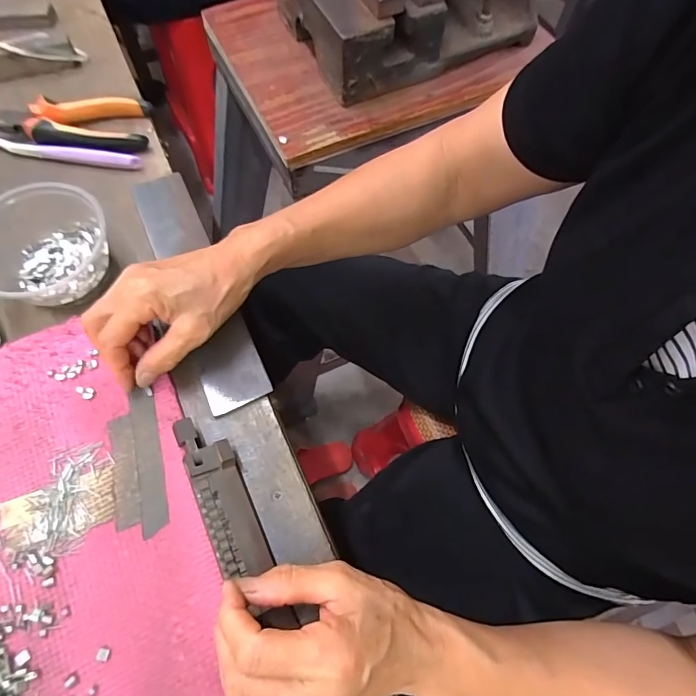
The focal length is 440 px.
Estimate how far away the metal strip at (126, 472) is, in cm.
31.1
